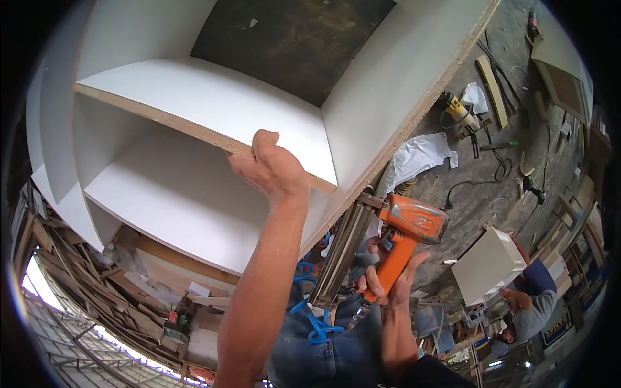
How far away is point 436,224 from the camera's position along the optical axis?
0.265 meters

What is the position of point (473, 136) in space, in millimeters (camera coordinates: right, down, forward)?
(636, -270, 563)

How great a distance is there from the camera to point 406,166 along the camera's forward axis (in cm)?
69.5

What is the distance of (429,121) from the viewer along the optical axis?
0.636 metres

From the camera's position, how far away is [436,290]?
151.6 cm

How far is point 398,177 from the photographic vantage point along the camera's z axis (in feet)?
2.294

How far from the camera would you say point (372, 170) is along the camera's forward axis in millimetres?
224

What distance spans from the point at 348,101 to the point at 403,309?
20.31 inches

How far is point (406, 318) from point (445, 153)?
0.742 m

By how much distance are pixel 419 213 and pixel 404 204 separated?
0.094 feet

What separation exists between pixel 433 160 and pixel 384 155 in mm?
632

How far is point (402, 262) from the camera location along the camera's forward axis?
0.297m

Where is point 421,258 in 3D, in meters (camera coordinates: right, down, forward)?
(0.178, 0.086, 0.282)

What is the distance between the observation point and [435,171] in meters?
0.796

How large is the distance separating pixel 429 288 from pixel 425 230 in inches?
67.27

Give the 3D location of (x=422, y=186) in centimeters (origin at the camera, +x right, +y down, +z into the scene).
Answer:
(53.3, -8.9, 85.6)

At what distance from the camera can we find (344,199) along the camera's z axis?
0.821 feet

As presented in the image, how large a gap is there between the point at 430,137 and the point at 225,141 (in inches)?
31.00
